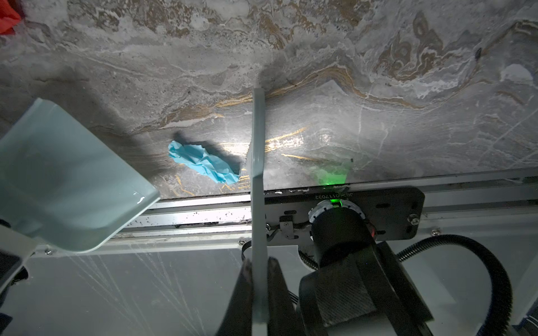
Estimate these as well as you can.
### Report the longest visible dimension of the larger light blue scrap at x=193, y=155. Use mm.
87 mm.

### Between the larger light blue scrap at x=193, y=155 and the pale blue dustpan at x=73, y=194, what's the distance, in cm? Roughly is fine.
15 cm.

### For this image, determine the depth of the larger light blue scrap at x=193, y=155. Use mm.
217 mm.

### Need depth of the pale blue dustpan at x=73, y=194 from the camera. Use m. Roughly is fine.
0.22 m.

